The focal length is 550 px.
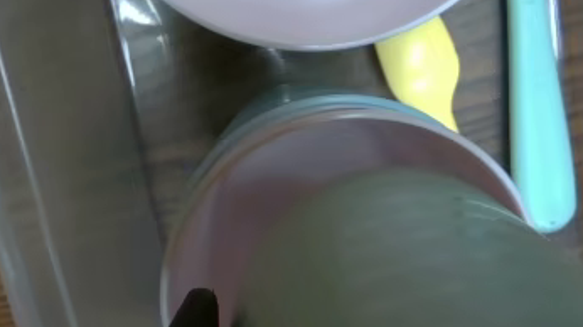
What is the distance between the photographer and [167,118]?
0.679 ft

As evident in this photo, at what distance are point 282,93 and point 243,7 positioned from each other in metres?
0.066

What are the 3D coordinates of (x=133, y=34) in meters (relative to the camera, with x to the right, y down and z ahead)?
(-0.059, -0.048, 0.198)

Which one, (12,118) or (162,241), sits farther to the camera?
(162,241)

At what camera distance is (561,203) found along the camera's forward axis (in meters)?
0.216

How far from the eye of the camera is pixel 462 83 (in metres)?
0.211

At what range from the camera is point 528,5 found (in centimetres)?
19.8

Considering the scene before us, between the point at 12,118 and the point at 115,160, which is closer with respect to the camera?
the point at 12,118

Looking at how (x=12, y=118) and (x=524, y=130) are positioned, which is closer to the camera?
(x=12, y=118)

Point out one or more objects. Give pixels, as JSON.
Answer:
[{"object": "white cup", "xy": [203, 181]}]

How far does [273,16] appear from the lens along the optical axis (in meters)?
0.144

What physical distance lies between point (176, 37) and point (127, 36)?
0.060 ft

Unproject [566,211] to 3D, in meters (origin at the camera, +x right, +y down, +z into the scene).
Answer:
(0.103, 0.018, 0.217)

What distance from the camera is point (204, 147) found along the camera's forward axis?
0.693ft

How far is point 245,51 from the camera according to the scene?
0.665ft

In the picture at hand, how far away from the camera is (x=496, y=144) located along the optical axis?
21.8 cm

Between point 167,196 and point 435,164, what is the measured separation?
0.126 m
